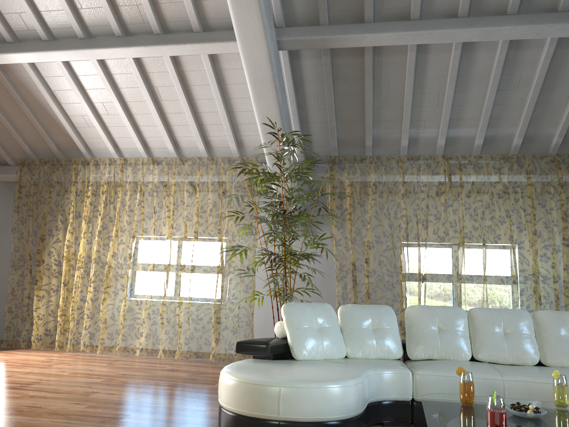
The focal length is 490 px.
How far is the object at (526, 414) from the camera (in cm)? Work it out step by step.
Endpoints: (505, 406), (546, 413)
Physical size ≈ 20.1 cm
Size in the image = √((546 − 505)² + (413 − 406)²) = 42 px
Distance from the camera = focal length × physical size ÷ size in the image = 490 × 20.1 ÷ 42 = 234.5 cm
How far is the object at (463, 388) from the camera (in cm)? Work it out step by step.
Endpoints: (462, 367), (468, 405)
Physical size ≈ 20.3 cm
Size in the image = √((468 − 462)² + (405 − 367)²) = 38 px
Distance from the camera = focal length × physical size ÷ size in the image = 490 × 20.3 ÷ 38 = 261.8 cm
